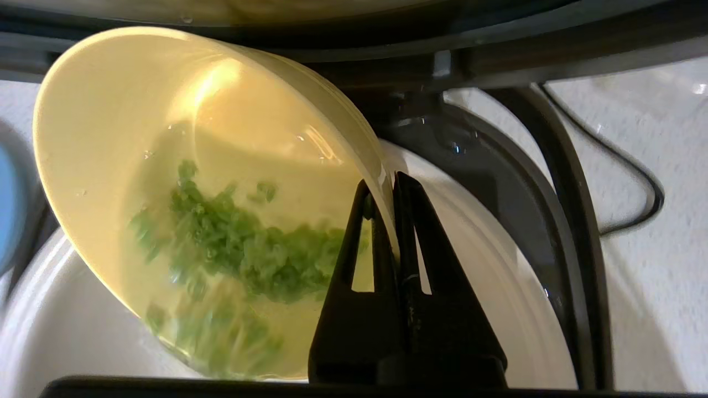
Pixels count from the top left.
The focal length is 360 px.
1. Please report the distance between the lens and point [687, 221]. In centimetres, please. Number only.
27.7
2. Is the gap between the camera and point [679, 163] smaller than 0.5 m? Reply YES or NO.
YES
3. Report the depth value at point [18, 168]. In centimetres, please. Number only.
33.9
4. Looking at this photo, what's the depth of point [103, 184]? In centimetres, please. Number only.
15.9
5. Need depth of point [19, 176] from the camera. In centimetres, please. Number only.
33.9
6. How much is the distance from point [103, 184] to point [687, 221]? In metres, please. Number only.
0.395
